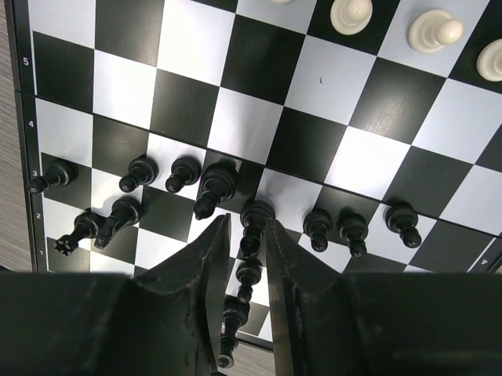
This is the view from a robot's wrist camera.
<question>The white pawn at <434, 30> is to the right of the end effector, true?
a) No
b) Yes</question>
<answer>b</answer>
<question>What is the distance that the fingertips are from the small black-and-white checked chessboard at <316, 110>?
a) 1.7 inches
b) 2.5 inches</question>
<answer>b</answer>
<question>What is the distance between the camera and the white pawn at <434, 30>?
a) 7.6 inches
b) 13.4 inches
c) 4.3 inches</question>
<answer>c</answer>
